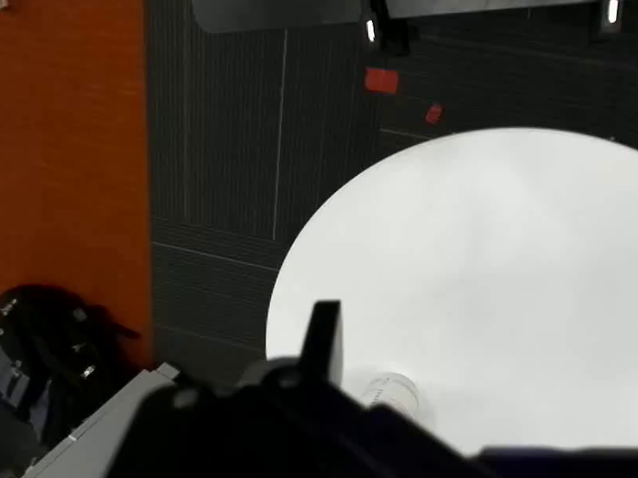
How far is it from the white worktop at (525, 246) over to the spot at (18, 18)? The distance is about 1.427 metres.
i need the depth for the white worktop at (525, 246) Maybe 0.587 metres.
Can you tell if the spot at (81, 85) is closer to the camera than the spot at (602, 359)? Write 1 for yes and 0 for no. 0
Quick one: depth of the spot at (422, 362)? About 0.675 metres from the camera.
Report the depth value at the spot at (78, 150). 1.593 metres, roughly.
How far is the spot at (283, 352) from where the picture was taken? I'd estimate 0.736 metres.
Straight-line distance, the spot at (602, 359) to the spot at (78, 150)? Best guess: 1.403 metres.
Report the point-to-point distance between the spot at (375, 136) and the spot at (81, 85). I get 0.749 metres.
